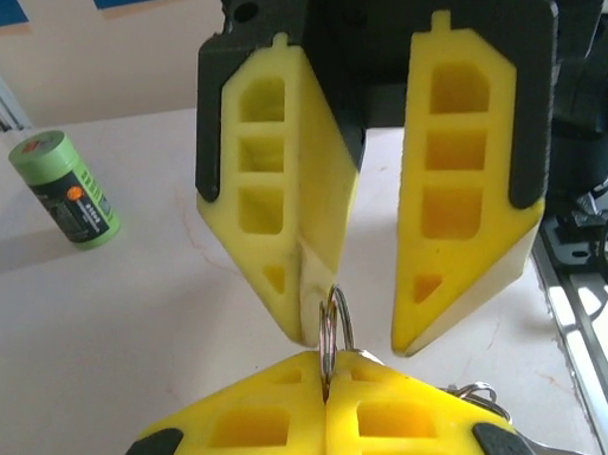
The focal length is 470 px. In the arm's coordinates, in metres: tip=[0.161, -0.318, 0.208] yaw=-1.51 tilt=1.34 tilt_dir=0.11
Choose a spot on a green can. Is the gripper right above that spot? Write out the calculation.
Green can: pixel (47, 161)
Spot straight below the gripper: below the image
Gap right in the image ≈ -0.253 m
Gap up in the image ≈ 0.273 m
Image right, in the arm's axes = (cos(yaw), sin(yaw)) = (cos(-1.51), sin(-1.51)) = (0.061, -0.998)
Image up, in the arm's axes = (-sin(yaw), cos(yaw)) = (0.998, 0.061)
Move = gap right × image right + gap up × image up = -0.253 × (0.061, -0.998) + 0.273 × (0.998, 0.061) = (0.257, 0.269) m
Target = tip + move = (0.161, -0.318) + (0.257, 0.269) = (0.418, -0.049) m
Length of the move = √(0.257² + 0.269²) = 0.372 m
Lined up (within 0.02 m)? 0.372 ≥ 0.02, so no
